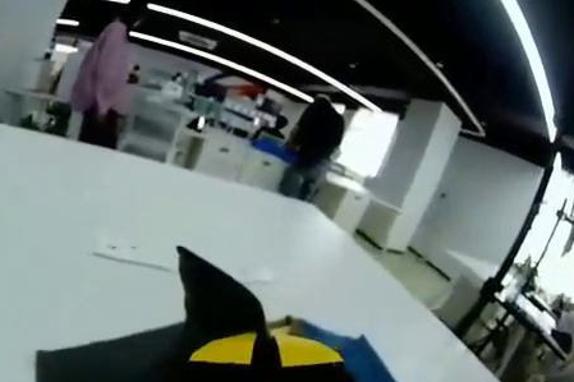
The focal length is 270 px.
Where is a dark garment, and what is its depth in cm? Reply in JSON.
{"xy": [320, 127], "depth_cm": 224.4}
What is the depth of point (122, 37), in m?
1.18
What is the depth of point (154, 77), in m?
4.76
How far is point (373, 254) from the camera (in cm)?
356.2
